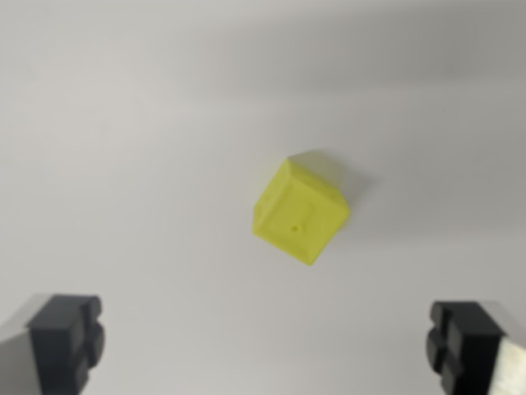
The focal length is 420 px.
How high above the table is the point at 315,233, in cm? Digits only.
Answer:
5.4
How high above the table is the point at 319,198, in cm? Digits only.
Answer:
5.4
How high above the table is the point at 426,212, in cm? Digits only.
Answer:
0.0
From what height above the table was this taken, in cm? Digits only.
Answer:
33.8
